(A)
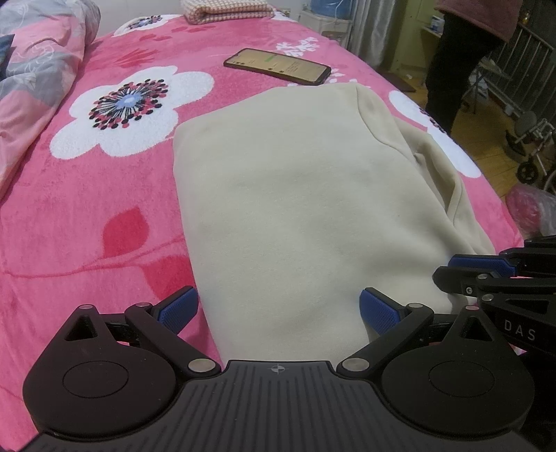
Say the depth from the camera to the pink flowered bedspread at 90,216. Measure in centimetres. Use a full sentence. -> Seen from the camera, the pink flowered bedspread at 90,216 lies at a depth of 20.1 centimeters.
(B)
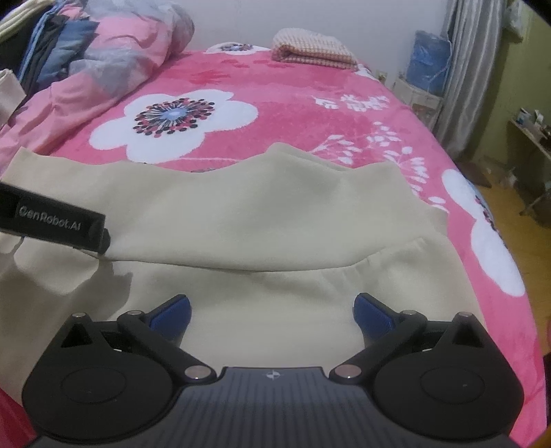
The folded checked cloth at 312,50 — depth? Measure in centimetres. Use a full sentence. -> The estimated depth of the folded checked cloth at 312,50 from the camera is 55.8 centimeters.
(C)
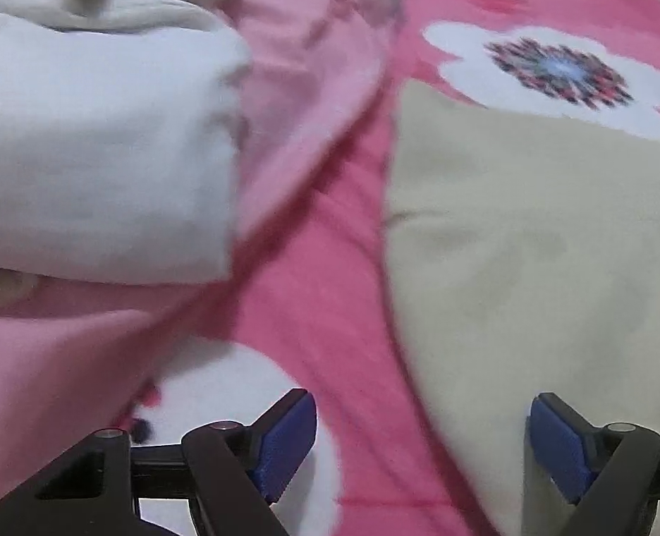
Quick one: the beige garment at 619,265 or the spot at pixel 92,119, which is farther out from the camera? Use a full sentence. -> Between the spot at pixel 92,119 and the beige garment at 619,265, the greater distance from the camera belongs to the beige garment at 619,265.
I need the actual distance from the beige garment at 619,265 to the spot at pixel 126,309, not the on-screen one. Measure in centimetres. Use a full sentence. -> The direct distance between the beige garment at 619,265 and the spot at pixel 126,309 works out to 19.1 centimeters.
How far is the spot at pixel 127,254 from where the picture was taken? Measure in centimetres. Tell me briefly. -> The depth of the spot at pixel 127,254 is 16.4 centimeters.
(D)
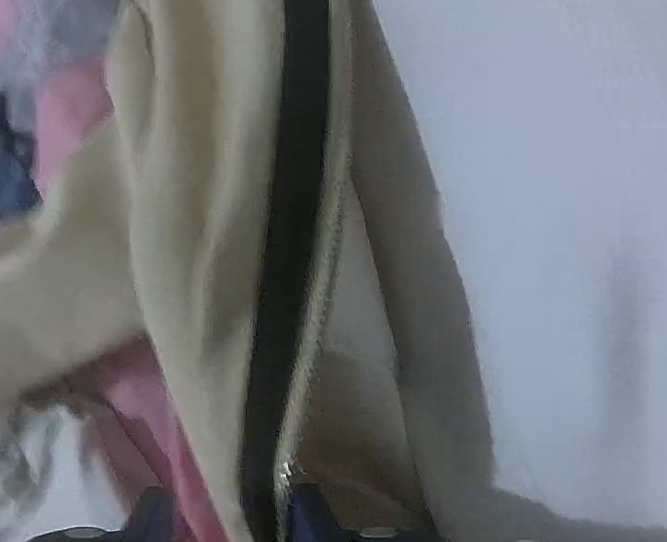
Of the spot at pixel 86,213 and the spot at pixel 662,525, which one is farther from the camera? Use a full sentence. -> Between the spot at pixel 662,525 and the spot at pixel 86,213, the one lying at greater depth is the spot at pixel 86,213.
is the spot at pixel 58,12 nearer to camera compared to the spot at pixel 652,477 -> No.
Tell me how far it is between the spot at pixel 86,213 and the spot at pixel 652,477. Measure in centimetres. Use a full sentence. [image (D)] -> The estimated distance from the spot at pixel 652,477 to the spot at pixel 86,213 is 32.5 centimeters.
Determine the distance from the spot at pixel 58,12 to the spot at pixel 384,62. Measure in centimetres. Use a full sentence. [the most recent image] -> Going straight from the spot at pixel 58,12 to the spot at pixel 384,62 covers 35.5 centimeters.
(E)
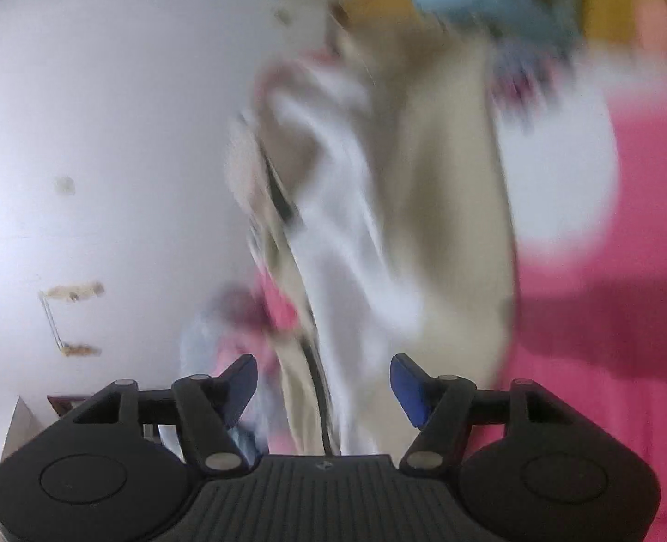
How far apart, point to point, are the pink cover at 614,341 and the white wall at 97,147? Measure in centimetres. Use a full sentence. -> The distance separating the pink cover at 614,341 and the white wall at 97,147 is roughly 175.5 centimeters.
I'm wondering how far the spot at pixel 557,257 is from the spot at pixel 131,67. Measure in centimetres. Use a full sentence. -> From the spot at pixel 131,67 to the spot at pixel 557,257 it is 164.5 centimeters.
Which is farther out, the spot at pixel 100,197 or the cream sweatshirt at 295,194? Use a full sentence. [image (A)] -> Depth comparison of the spot at pixel 100,197 and the cream sweatshirt at 295,194: the farther is the spot at pixel 100,197.
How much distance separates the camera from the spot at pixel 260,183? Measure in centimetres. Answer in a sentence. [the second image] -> The camera's distance to the spot at pixel 260,183 comes out to 17.1 centimeters.
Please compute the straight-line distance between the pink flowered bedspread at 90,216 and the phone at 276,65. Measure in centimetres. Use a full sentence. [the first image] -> Taking depth into account, the pink flowered bedspread at 90,216 and the phone at 276,65 are 33.1 centimeters apart.
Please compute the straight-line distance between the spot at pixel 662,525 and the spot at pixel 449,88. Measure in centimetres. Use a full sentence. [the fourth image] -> The spot at pixel 662,525 and the spot at pixel 449,88 are 10.6 centimeters apart.
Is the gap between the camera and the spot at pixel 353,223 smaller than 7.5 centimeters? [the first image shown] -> No.
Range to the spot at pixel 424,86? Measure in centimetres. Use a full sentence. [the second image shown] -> Looking through the camera, the spot at pixel 424,86 is about 116.4 centimeters away.
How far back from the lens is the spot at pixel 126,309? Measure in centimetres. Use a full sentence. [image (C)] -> The distance from the camera to the spot at pixel 126,309 is 17.2 centimeters.
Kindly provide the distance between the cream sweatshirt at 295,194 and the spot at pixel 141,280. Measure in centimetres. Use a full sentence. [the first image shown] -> The cream sweatshirt at 295,194 and the spot at pixel 141,280 sit about 13.2 centimeters from each other.
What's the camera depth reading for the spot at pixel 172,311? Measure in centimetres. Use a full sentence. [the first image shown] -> The estimated depth of the spot at pixel 172,311 from the camera is 10.5 centimeters.
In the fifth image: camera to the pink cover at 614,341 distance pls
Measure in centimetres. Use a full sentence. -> Relative to the camera, the pink cover at 614,341 sits at a depth of 11.7 centimeters.
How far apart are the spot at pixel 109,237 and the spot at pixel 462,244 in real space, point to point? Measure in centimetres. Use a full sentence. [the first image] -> In the real scene, the spot at pixel 109,237 and the spot at pixel 462,244 are separated by 28.9 centimeters, point to point.
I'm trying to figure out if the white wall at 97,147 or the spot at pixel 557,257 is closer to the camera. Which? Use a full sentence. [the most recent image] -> Of the white wall at 97,147 and the spot at pixel 557,257, nearest the camera position is the spot at pixel 557,257.
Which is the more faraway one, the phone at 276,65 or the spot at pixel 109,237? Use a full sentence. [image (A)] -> Of the pair the phone at 276,65 and the spot at pixel 109,237, the one farther out is the phone at 276,65.
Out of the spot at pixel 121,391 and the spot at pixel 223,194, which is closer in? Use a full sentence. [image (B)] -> Looking at the spot at pixel 121,391 and the spot at pixel 223,194, what sits nearer the lens is the spot at pixel 121,391.
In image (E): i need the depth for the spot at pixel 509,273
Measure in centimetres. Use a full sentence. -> The z-distance from the camera to the spot at pixel 509,273 is 18.0 centimeters.
